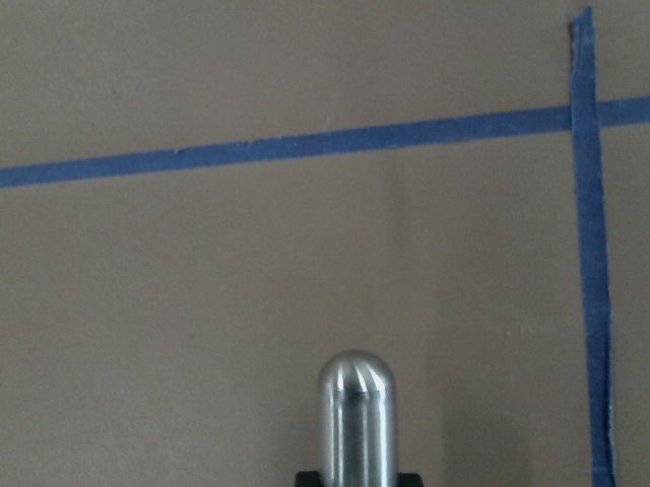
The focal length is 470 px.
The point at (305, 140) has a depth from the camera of 200 mm.
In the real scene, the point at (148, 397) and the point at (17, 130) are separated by 143 mm, point to point.
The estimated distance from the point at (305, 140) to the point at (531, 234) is 99 mm.
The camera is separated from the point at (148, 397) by 219 mm.
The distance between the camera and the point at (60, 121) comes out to 223 mm.
